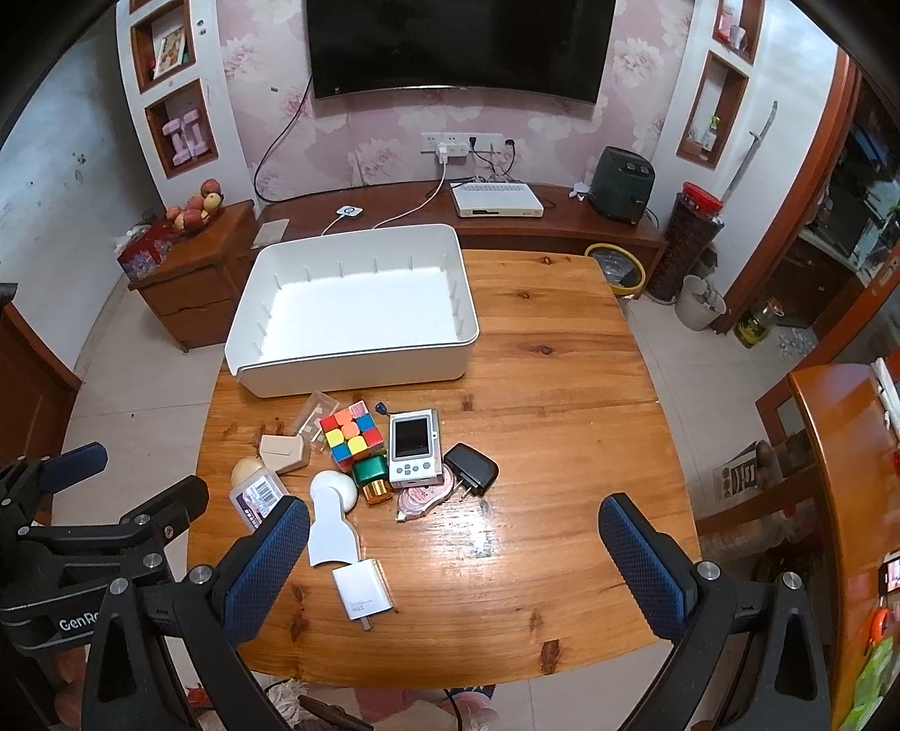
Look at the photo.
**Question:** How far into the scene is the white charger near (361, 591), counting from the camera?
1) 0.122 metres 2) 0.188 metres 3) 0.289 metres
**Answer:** 3

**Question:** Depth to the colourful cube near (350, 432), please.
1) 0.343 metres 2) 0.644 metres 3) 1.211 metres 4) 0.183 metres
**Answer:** 1

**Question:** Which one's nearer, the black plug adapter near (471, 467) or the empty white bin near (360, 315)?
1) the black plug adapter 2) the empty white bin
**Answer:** 1

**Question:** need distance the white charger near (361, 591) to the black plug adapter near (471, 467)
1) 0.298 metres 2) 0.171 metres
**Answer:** 2

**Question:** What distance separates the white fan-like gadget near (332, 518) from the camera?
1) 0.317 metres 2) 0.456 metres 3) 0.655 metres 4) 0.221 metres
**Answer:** 1

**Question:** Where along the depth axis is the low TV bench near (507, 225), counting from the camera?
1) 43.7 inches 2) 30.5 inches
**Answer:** 1

